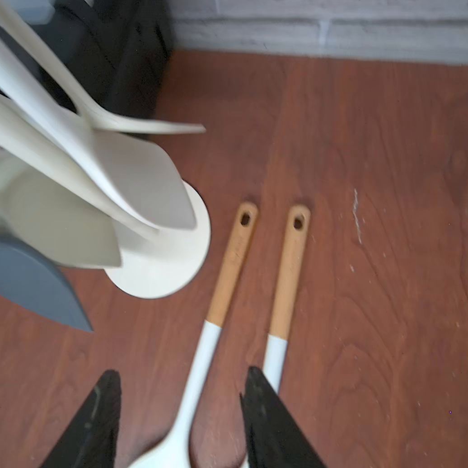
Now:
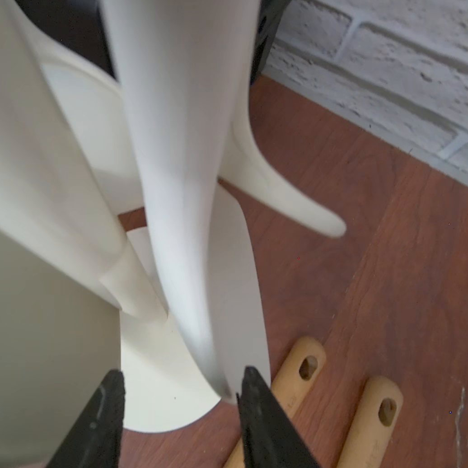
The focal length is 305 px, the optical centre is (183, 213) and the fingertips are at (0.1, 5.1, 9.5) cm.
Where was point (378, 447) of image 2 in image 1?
[297, 243]
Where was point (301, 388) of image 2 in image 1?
[245, 231]
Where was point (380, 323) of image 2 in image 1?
[293, 175]
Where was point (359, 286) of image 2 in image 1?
[274, 158]
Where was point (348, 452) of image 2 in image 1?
[283, 255]
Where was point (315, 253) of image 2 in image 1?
[240, 151]
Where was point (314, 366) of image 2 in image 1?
[249, 216]
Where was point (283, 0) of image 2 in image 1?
out of view
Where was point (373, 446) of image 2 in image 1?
[294, 244]
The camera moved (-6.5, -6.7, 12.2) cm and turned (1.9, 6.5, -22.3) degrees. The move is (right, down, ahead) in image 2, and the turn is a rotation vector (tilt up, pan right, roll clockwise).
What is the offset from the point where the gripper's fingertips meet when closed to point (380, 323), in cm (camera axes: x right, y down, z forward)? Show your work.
Match in image 1: (293, 175)
Lens distortion: small
Without the rotation = (293, 175) rotated by (-1.9, -6.5, 22.3) degrees = (260, 223)
Parallax in x = 260 - 380 = -120 px
Pixels from centre = 260 - 183 = 77 px
Depth = (focal length * move right - pixels from centre * move ahead) / parallax = (305 * (-6.5) - 77 * 12.2) / (-120) = (-1982.5 - 939.4) / (-120) = -2921.9 / (-120) = 24.3 cm
Right of the camera ~ 15.8 cm
Down from the camera ~ 8.2 cm
Offset = (right, down, depth) - fingertips = (15.8, 8.2, 24.3) - (0.1, 5.1, 9.5) = (15.7, 3.1, 14.8) cm
Would closing now pinch that exact spot? no
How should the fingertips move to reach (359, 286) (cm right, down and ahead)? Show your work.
Match in image 1: (274, 158)
Lens distortion: small
Without the rotation = (274, 158) rotated by (-1.9, -6.5, 22.3) degrees = (249, 200)
Parallax in x = 249 - 359 = -110 px
Pixels from centre = 249 - 183 = 66 px
Depth = (focal length * move right - pixels from centre * move ahead) / parallax = (305 * (-6.5) - 66 * 12.2) / (-110) = (-1982.5 - 805.2) / (-110) = -2787.7 / (-110) = 25.3 cm
Right of the camera ~ 14.7 cm
Down from the camera ~ 5.6 cm
Offset = (right, down, depth) - fingertips = (14.7, 5.6, 25.3) - (0.1, 5.1, 9.5) = (14.6, 0.5, 15.8) cm
Would closing now pinch that exact spot? no
